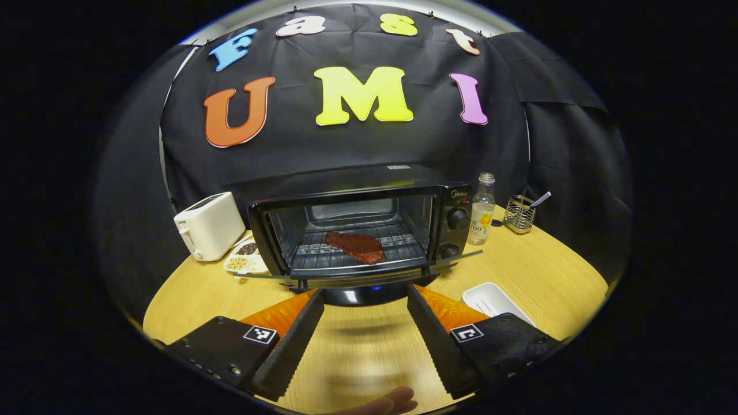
Prompt: Pixel (242,221) is less than 32 cm from camera, true?
Response: nope

Prompt: Need depth of pixel (514,263) from the camera. Report lengths in centimeters. Reply in plain English.
Response: 28.9 cm from the camera.

Prompt: Give me the depth of pixel (321,346). Report lengths in centimeters. Reply in plain English.
Response: Somewhere near 18.2 cm.

Prompt: Tell me: pixel (230,297) or pixel (222,276), which is nearer the camera? Reply in plain English.
Response: Going with pixel (230,297).

Prompt: What's the range from the camera to pixel (301,90)? Report lengths in centimeters. Reply in plain English.
Response: Looks like 46.0 cm.

Prompt: Pixel (320,213) is how far from the camera? Report lengths in centimeters. Reply in plain English.
Response: Approximately 45.1 cm.

